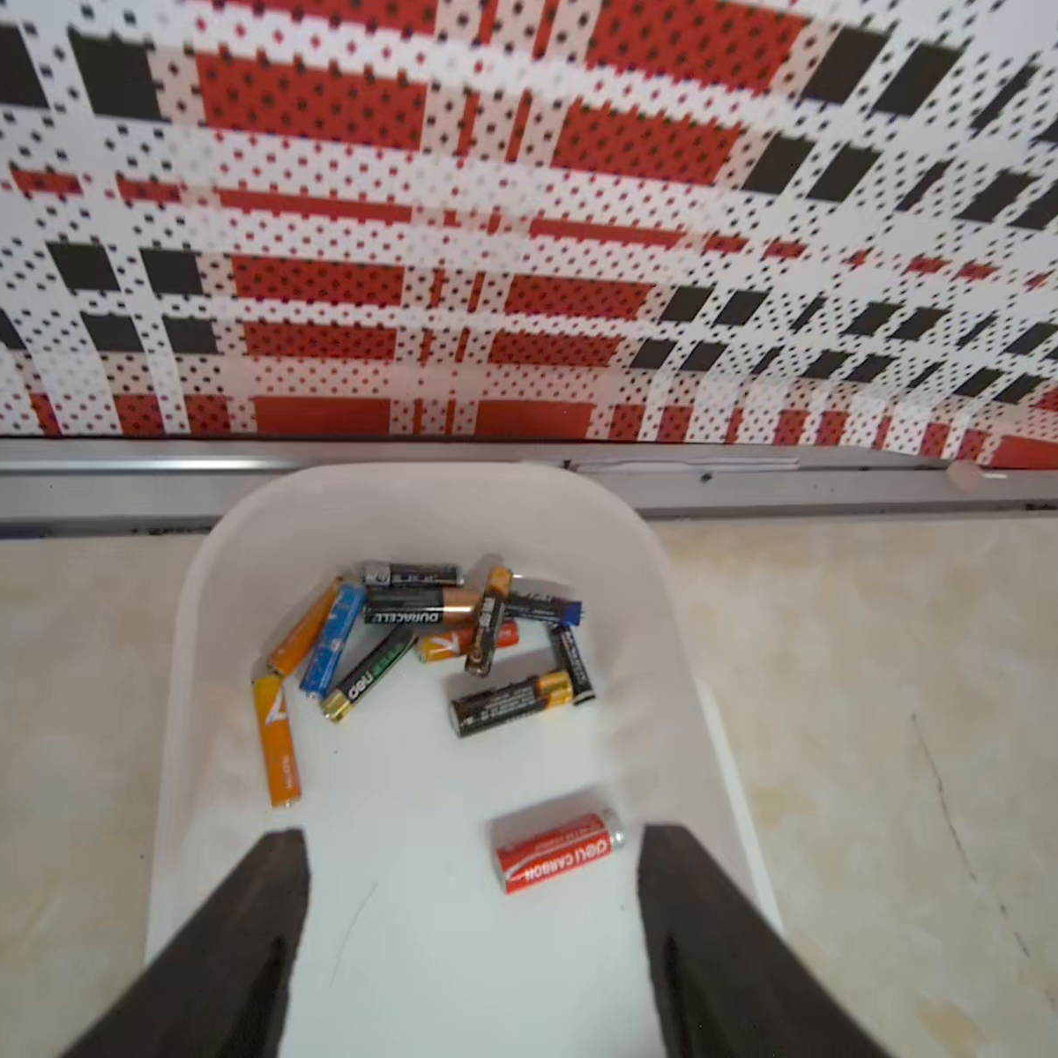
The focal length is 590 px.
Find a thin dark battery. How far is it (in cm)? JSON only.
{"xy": [565, 644], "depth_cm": 25.8}
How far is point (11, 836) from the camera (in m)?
0.195
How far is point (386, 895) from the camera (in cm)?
20.9
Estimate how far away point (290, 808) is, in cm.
21.6
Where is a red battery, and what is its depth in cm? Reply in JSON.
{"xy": [577, 843], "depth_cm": 21.8}
